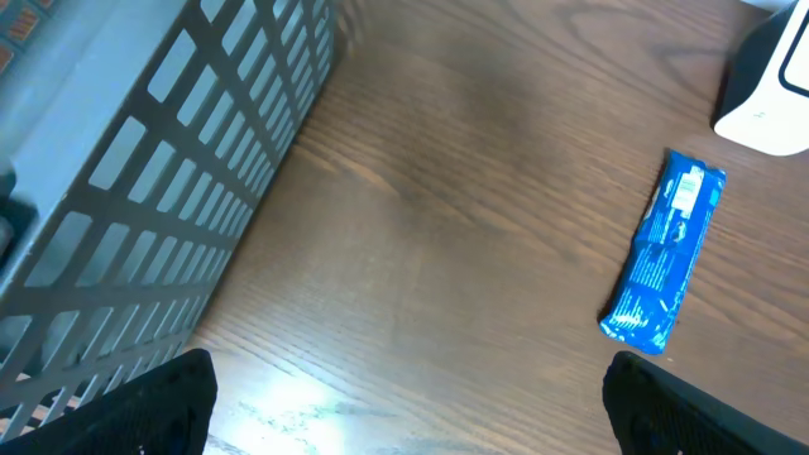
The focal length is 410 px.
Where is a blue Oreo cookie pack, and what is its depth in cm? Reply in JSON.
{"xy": [666, 242], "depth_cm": 37.2}
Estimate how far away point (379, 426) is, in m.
0.35
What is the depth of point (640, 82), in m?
0.43
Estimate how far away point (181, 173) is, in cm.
18.3
